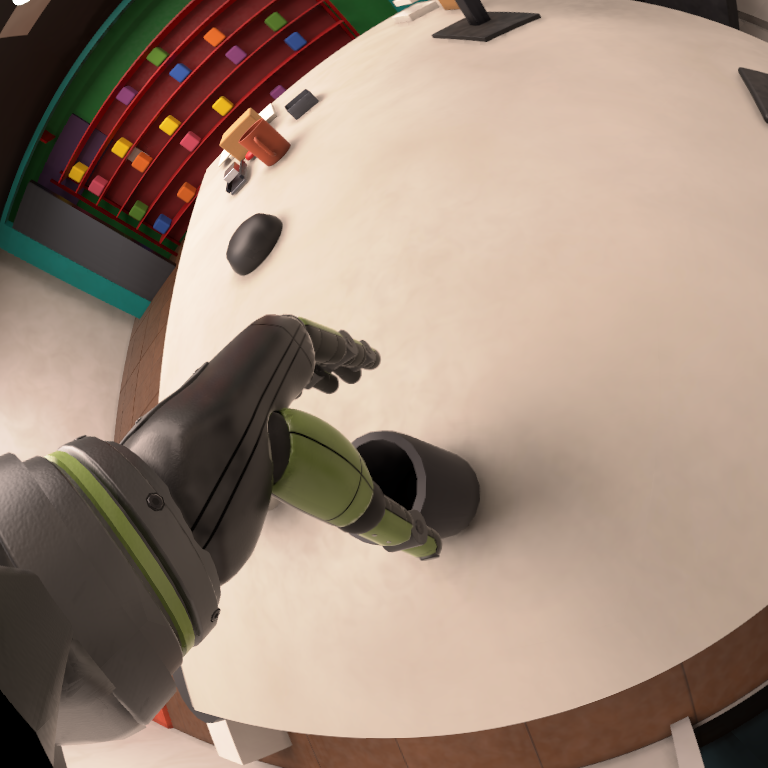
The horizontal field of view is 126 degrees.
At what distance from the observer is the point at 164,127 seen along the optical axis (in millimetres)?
2816

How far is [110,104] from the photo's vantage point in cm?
238.2

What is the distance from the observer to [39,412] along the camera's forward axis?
268.7 centimetres

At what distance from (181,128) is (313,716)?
5330 millimetres

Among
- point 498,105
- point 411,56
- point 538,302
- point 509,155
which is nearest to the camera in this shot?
point 538,302

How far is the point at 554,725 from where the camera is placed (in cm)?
59.7

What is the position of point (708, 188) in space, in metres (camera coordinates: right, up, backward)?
(0.348, 0.210, -0.216)

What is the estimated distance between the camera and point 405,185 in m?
0.476

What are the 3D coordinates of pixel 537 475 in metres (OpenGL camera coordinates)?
(0.124, -0.074, -0.257)

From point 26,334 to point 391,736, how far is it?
5.446m

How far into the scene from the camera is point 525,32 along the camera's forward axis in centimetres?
48.3

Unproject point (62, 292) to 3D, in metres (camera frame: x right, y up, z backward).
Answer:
(-4.857, 1.382, -3.573)

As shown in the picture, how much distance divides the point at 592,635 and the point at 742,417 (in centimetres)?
20.5

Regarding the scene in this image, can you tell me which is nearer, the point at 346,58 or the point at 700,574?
the point at 700,574

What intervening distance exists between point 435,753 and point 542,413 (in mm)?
1346

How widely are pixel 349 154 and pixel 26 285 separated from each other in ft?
18.552

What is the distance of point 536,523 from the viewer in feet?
0.800

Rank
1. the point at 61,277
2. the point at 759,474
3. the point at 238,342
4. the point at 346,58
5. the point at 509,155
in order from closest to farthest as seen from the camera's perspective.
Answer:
the point at 238,342, the point at 759,474, the point at 509,155, the point at 346,58, the point at 61,277

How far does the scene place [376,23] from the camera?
2.769m

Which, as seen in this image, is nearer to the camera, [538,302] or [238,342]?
[238,342]

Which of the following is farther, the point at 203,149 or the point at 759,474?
the point at 203,149

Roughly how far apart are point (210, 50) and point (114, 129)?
1.503 metres

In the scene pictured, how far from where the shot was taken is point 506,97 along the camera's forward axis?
42.8cm
